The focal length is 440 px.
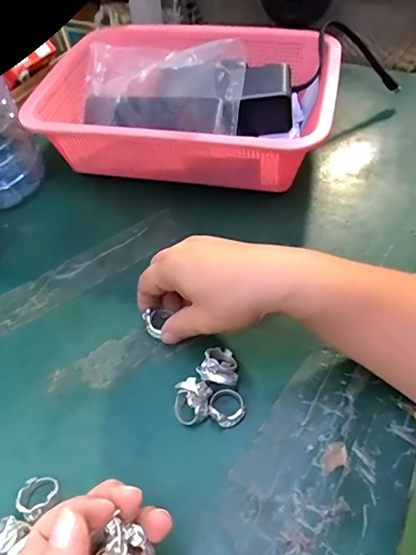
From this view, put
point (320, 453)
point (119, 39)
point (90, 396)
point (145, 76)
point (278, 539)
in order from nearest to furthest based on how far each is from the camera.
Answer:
point (278, 539)
point (320, 453)
point (90, 396)
point (145, 76)
point (119, 39)

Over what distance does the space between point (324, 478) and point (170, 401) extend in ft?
0.376

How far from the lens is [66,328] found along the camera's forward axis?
14.24 inches

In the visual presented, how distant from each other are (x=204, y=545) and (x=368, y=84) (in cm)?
53.7

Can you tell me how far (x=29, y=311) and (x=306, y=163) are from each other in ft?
1.054

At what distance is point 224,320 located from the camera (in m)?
0.286

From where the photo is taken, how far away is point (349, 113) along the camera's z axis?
1.773 feet

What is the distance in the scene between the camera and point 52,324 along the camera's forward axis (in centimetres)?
36.6

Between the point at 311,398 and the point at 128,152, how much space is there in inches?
11.14

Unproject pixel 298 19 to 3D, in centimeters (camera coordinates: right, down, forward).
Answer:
(12.1, -34.5, 58.8)

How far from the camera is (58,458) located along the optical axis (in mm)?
298

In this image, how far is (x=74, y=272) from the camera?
40.3 cm

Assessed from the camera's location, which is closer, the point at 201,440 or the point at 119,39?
the point at 201,440

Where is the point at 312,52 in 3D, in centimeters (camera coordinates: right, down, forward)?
(11.5, -24.7, 48.3)

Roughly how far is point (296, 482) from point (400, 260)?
21.1 cm

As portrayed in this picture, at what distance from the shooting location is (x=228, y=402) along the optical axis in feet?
1.029

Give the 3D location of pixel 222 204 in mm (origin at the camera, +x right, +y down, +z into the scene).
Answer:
(15, -75, 453)

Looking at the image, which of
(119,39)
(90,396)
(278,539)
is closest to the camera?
(278,539)

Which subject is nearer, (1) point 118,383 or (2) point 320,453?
(2) point 320,453

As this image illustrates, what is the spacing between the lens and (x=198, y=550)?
0.845ft

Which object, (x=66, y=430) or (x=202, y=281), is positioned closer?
(x=202, y=281)

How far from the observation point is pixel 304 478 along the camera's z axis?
281 mm

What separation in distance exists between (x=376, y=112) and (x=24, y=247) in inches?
16.91
